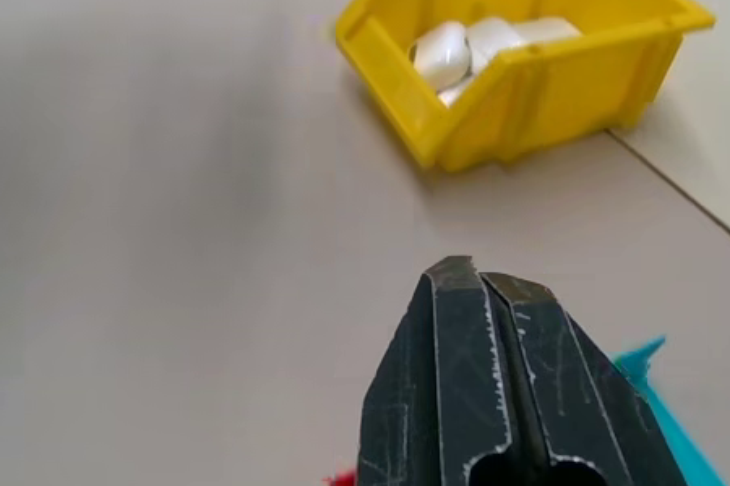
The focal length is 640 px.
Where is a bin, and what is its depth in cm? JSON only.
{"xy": [545, 94], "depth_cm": 31.3}
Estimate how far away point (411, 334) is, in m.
0.072
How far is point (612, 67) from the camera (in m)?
0.326
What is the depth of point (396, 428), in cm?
6.1
